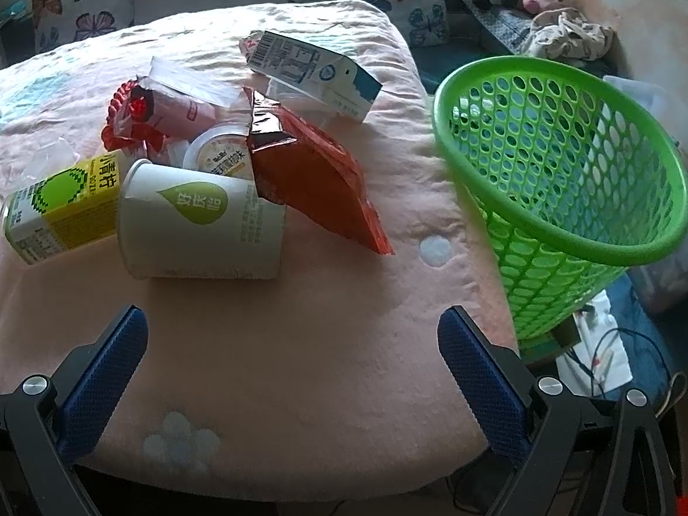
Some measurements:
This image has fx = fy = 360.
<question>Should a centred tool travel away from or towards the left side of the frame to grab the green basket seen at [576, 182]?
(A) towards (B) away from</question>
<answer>B</answer>
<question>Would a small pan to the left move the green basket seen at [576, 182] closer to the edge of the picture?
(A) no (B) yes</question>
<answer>B</answer>
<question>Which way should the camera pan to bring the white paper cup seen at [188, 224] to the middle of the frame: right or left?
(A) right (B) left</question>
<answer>B</answer>
